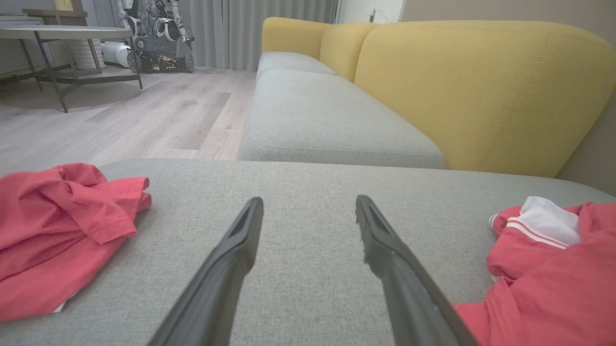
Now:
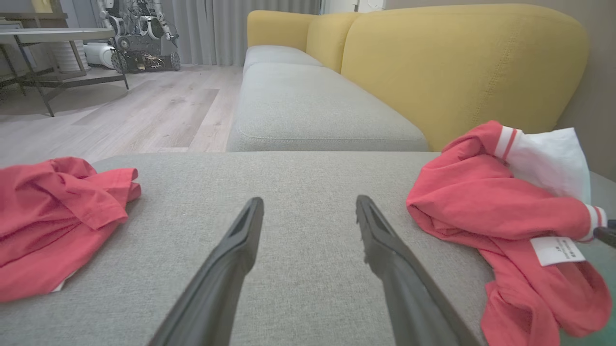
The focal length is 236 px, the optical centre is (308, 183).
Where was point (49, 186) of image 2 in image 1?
[55, 196]
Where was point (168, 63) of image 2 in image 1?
[182, 64]
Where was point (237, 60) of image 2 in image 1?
[250, 65]
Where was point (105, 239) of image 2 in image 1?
[111, 254]
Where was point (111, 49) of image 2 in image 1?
[128, 48]
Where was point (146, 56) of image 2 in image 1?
[161, 57]
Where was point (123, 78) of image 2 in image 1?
[137, 77]
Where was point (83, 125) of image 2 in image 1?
[95, 123]
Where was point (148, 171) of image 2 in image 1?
[160, 178]
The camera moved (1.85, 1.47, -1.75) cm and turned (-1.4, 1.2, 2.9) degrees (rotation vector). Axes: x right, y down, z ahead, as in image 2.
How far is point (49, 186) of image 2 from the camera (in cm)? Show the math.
In image 1: (55, 196)
Lens distortion: too large to triangulate
Estimated depth ≈ 20.4 cm
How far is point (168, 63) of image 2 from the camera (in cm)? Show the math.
In image 1: (182, 64)
Lens distortion: small
With the camera's turn undone = (182, 64) rotated by (1.4, -1.2, -2.9) degrees = (168, 62)
Shift in y = 62 - 63 = -1 px, too small to triangulate
Estimated depth ≈ 269.5 cm
